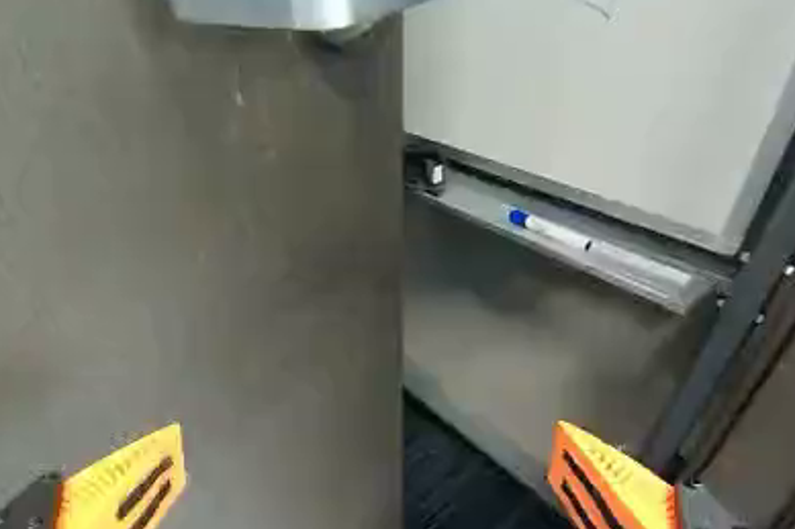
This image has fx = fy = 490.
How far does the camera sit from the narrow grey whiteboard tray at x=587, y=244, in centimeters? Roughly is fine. roughly 62 cm
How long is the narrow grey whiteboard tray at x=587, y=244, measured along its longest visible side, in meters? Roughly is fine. roughly 0.39 m
